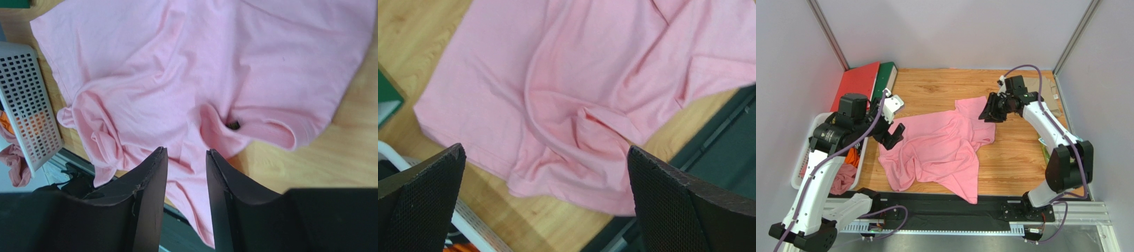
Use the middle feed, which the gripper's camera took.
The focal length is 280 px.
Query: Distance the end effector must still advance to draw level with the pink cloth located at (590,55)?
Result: Roughly 25.9cm ahead of the tips.
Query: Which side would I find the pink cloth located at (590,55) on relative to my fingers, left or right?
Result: Confirmed: right.
